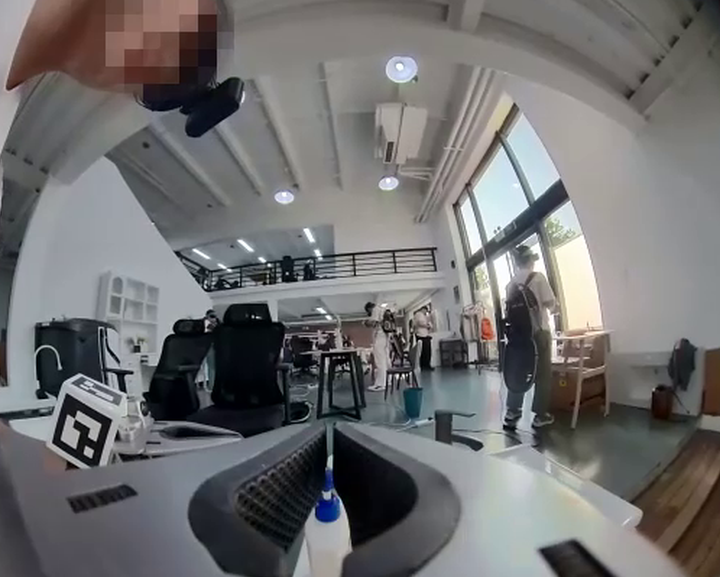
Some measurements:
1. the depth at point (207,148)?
497.1 centimetres
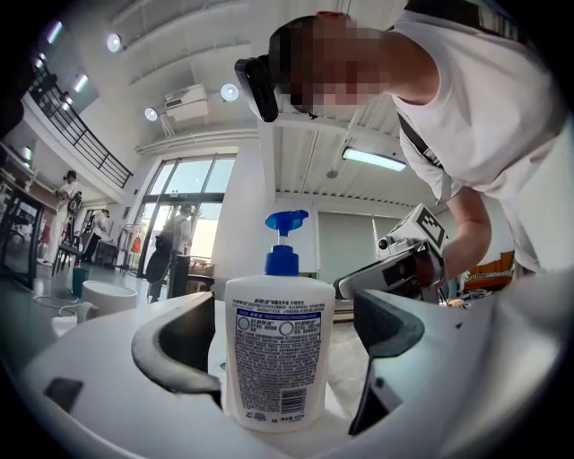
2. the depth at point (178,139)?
380.4 centimetres
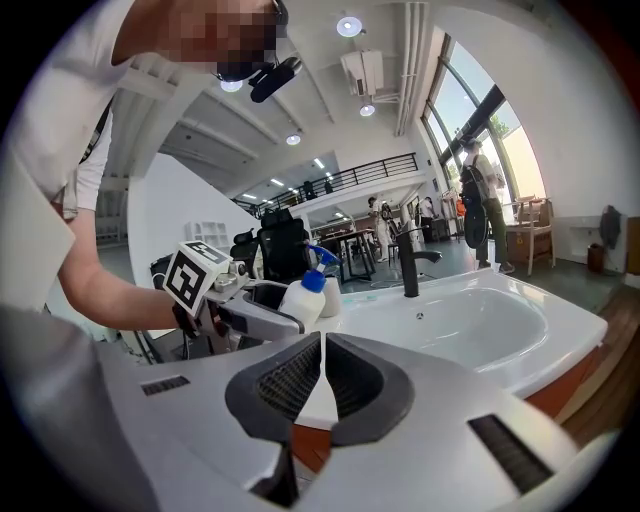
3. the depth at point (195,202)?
293.3 centimetres
